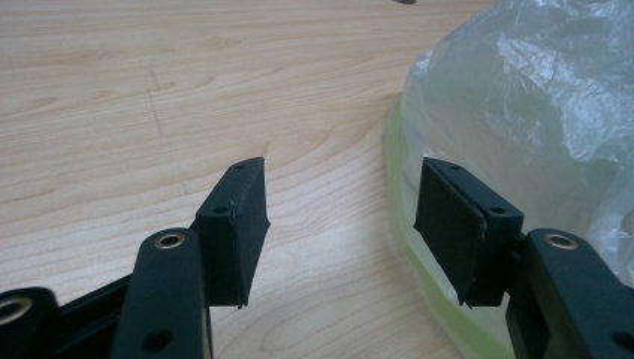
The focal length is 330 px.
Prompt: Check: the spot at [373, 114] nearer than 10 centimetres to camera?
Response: no

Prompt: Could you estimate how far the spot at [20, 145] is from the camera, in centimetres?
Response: Roughly 20.5 centimetres from the viewpoint.

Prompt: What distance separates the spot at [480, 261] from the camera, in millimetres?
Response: I'd estimate 77 millimetres.

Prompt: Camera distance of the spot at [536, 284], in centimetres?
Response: 6.4 centimetres.

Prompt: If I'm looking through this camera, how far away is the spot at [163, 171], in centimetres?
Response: It's 20.7 centimetres away.

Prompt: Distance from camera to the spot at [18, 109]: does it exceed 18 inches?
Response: no

